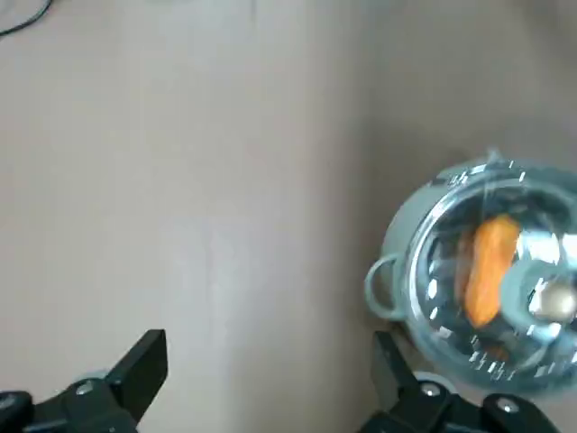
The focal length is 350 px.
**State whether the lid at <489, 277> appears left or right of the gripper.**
right

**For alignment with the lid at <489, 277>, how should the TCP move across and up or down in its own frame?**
The gripper should go 9.4 in to the right and 1.8 in down.

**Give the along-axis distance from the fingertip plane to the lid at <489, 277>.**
The lid at <489, 277>: 9.9 in.

